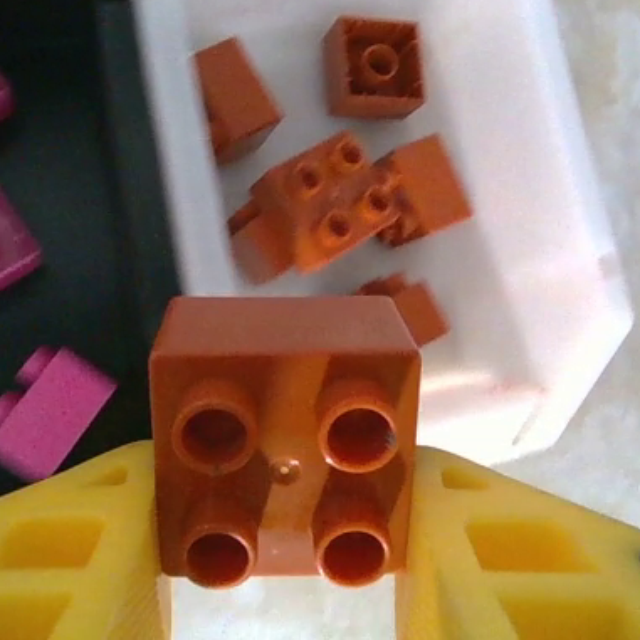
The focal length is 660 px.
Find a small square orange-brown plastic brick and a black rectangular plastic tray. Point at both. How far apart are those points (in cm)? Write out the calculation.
Small square orange-brown plastic brick: at (286, 439), depth ≈ 7.9 cm
Black rectangular plastic tray: at (71, 36), depth ≈ 22.5 cm
Offset across the image ≈ 11.8 cm
Depth offset = 22.5 - 7.9 = 14.6 cm
Total distance = √(offset across the image² + depth offset²) = √(11.8² + 14.6²) = 18.8 cm
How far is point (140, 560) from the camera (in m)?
0.065
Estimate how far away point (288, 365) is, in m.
0.076
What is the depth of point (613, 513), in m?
0.259
